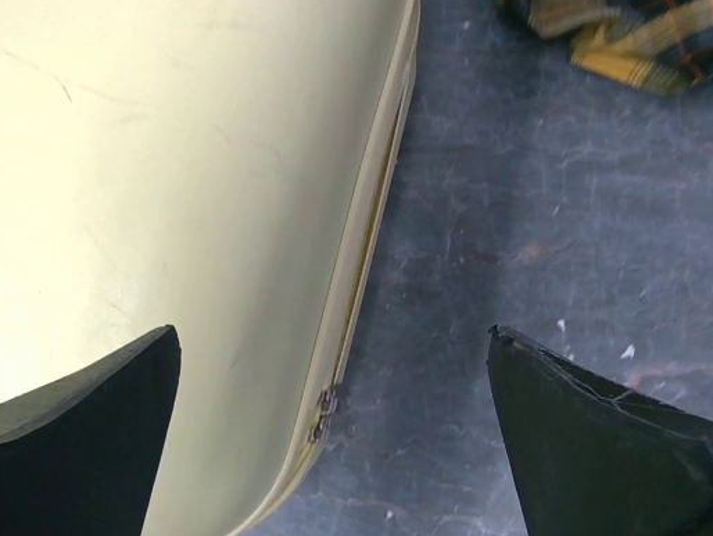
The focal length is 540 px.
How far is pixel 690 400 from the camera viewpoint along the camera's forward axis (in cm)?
37.0

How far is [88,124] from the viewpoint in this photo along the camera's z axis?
9.25 inches

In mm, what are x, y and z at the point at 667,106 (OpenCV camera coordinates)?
(233, -121, 410)

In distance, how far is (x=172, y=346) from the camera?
141 mm

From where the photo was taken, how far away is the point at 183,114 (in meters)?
0.232

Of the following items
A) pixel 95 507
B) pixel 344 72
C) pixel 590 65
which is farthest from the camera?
pixel 590 65

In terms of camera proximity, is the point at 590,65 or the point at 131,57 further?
the point at 590,65

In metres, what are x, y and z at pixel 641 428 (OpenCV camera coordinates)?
(0.042, 0.024, 0.080)

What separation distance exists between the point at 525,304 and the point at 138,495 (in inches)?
13.20

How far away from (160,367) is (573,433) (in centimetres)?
9.3

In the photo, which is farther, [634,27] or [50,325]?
[634,27]

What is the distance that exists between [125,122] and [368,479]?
29.8 cm

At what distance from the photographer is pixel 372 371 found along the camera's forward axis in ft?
1.365

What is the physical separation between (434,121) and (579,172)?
119 mm

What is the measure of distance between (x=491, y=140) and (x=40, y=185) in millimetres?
323

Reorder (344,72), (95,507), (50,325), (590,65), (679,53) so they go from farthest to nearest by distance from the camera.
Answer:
(590,65) → (679,53) → (344,72) → (50,325) → (95,507)

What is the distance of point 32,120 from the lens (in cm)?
23.8

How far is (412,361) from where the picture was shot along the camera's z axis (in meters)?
0.411

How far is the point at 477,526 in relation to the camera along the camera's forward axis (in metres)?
0.380

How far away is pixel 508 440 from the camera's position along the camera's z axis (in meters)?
0.134

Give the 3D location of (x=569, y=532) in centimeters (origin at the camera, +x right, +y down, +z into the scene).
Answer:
(3.9, 4.8, 9.9)

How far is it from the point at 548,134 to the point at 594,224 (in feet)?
0.258
